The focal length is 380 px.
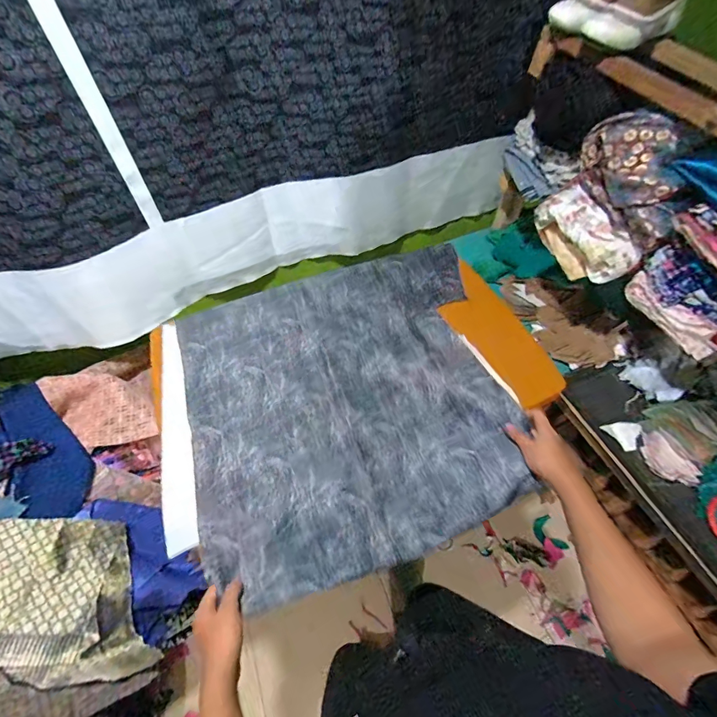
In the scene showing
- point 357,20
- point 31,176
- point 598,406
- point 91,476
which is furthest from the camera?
point 598,406

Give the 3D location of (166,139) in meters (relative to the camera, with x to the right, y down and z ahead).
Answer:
(-0.344, -0.393, 0.688)

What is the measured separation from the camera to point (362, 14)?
26.71 inches

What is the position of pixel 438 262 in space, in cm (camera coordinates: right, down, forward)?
(19.8, -23.7, 95.1)

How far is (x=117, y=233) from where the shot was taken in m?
0.751

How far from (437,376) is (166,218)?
2.108 ft

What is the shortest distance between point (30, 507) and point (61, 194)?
1.805ft

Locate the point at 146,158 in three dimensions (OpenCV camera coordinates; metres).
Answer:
(-0.383, -0.361, 0.694)

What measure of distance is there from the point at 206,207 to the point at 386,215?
47.5 centimetres

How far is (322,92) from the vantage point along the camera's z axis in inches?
29.63

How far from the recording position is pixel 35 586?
629 millimetres

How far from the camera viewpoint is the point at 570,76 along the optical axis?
74.1 cm

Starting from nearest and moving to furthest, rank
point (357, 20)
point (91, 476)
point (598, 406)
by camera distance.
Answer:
point (357, 20)
point (91, 476)
point (598, 406)

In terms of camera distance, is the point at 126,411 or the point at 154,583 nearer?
the point at 154,583

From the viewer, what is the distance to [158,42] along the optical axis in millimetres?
592

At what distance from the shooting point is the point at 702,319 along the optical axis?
642 millimetres

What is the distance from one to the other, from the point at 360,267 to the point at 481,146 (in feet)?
1.515

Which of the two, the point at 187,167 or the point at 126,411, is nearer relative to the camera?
the point at 187,167

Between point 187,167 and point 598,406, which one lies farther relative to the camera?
point 598,406

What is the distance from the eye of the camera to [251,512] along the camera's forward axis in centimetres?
58.3

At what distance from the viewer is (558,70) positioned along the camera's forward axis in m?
0.756

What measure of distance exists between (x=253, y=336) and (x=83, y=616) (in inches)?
21.82

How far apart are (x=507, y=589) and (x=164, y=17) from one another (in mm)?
1571
